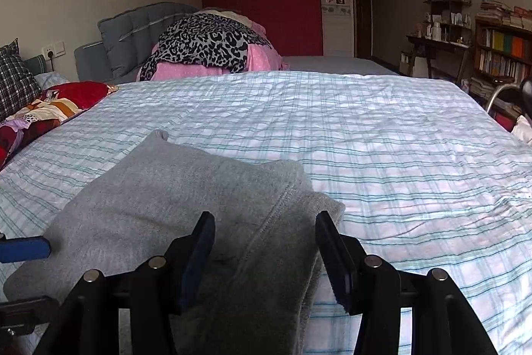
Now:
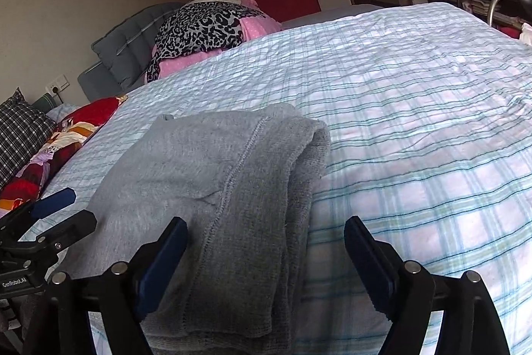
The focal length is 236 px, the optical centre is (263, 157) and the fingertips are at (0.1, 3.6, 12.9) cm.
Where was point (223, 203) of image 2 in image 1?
[240, 269]
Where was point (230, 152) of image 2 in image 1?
[252, 215]
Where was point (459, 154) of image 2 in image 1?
[448, 248]
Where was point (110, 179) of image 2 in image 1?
[94, 191]
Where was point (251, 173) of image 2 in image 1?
[275, 245]
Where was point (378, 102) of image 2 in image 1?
[379, 178]
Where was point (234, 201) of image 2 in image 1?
[253, 270]
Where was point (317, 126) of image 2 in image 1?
[342, 210]
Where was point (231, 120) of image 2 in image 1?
[255, 176]
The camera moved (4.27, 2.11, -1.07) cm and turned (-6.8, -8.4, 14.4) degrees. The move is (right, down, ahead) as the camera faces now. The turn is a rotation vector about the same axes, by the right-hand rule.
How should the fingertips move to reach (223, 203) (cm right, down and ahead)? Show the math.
Match in image 1: (240, 269)
Lens distortion: small
With the camera's turn undone = (240, 269) rotated by (6.8, 8.4, -14.4) degrees = (299, 235)
Shift in x = 299 - 223 = 76 px
Pixels from centre = 299 - 263 = 36 px
Depth = (focal length * move right - pixels from centre * move ahead) / shift = (236 * 4.27 - 36 * (-1.07)) / 76 = (1007.72 - (-38.52)) / 76 = 1046.24 / 76 = 13.8 cm
Right of the camera = (x - centre x) * depth / focal length = (223 - 263) * 13.8 / 236 = -2.3 cm
Down from the camera = (y - centre y) * depth / focal length = (203 - 157) * 13.8 / 236 = 2.7 cm
Offset = (right, down, depth) - fingertips = (-2.3, 2.7, 13.8) - (0.1, 3.6, 12.9) = (-2.4, -0.9, 0.9) cm
Between the fingers? maybe
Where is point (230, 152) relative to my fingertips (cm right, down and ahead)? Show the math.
Match in image 1: (252, 215)
Lens distortion: small
With the camera's turn undone = (252, 215) rotated by (6.8, 8.4, -14.4) degrees = (297, 183)
Shift in x = 297 - 230 = 67 px
Pixels from centre = 297 - 263 = 34 px
Depth = (focal length * move right - pixels from centre * move ahead) / shift = (236 * 4.27 - 34 * (-1.07)) / 67 = (1007.72 - (-36.38)) / 67 = 1044.1 / 67 = 15.6 cm
Right of the camera = (x - centre x) * depth / focal length = (230 - 263) * 15.6 / 236 = -2.2 cm
Down from the camera = (y - centre y) * depth / focal length = (152 - 157) * 15.6 / 236 = -0.3 cm
Offset = (right, down, depth) - fingertips = (-2.2, -0.3, 15.6) - (0.1, 3.6, 12.9) = (-2.3, -3.9, 2.7) cm
Between the fingers? no
